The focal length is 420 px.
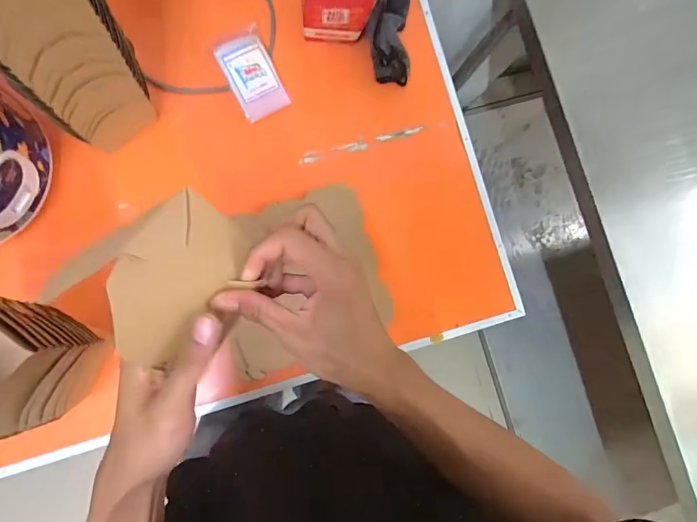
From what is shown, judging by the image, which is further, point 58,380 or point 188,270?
point 58,380

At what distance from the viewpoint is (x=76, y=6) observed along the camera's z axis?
41.7 cm

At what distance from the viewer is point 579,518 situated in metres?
0.34

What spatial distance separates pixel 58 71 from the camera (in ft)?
1.40

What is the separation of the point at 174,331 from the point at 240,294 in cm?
5.1

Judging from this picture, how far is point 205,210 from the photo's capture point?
11.42 inches

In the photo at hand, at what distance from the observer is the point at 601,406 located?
4.840 ft

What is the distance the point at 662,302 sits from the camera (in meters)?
0.89

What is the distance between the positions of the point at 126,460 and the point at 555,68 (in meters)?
1.25

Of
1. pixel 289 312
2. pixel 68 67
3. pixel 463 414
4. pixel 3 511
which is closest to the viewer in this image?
pixel 289 312

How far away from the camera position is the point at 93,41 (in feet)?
1.48

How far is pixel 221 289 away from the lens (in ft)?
0.97

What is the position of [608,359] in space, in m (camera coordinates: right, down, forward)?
(0.832, 0.321, 1.429)

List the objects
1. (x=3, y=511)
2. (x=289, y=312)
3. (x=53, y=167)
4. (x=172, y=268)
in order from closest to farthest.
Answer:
(x=172, y=268), (x=289, y=312), (x=53, y=167), (x=3, y=511)

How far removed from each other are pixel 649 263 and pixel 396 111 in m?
0.64

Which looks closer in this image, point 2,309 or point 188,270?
point 188,270

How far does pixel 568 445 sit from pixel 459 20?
128.6 centimetres

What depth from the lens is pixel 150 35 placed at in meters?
0.66

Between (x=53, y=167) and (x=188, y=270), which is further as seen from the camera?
(x=53, y=167)

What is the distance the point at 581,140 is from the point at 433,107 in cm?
60.0

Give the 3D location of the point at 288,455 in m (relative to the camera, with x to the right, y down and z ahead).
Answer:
(-0.072, 0.230, 0.494)

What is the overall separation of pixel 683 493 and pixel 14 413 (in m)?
0.98

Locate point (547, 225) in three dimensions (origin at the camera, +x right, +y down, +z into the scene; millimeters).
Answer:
(650, -115, 1450)
